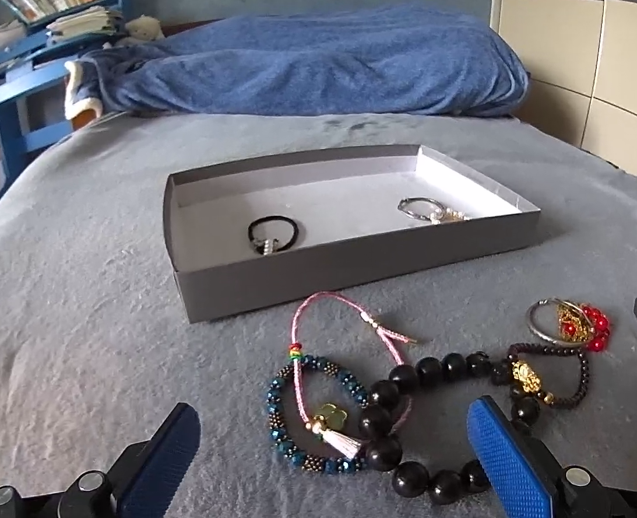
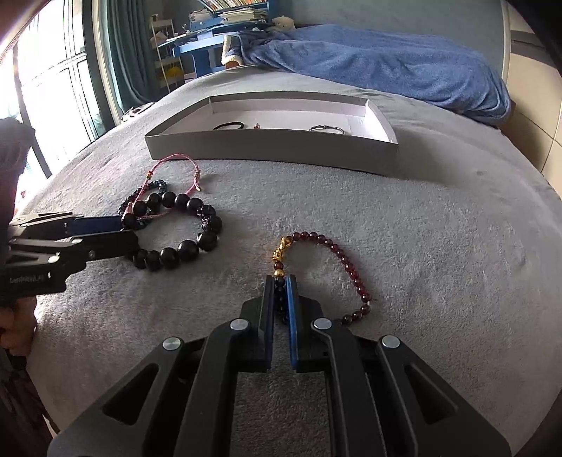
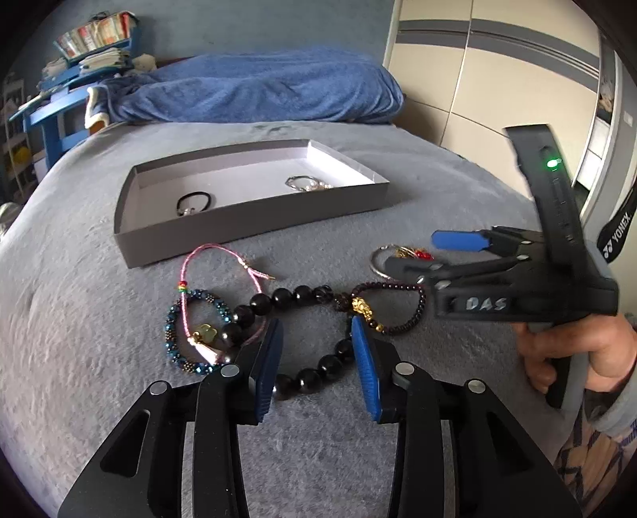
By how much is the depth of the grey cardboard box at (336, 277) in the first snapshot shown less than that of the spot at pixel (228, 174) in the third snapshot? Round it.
10 cm
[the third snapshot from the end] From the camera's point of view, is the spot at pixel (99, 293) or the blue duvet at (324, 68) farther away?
the blue duvet at (324, 68)
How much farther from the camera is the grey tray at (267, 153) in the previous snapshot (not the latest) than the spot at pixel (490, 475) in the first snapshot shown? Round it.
13 cm
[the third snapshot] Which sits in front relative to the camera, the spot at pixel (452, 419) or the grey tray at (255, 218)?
the spot at pixel (452, 419)
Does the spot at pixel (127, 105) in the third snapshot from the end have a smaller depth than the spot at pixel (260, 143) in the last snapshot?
no
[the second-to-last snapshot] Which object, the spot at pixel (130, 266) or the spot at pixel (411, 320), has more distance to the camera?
the spot at pixel (130, 266)
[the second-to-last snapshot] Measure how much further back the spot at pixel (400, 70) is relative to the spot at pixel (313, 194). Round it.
42 cm
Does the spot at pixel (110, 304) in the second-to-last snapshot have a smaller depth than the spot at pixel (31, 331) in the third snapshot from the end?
yes
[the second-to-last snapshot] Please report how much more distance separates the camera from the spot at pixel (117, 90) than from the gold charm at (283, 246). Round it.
103 cm
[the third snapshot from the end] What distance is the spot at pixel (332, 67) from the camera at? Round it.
91 cm
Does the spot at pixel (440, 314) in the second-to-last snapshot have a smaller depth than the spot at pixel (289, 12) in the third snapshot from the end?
yes
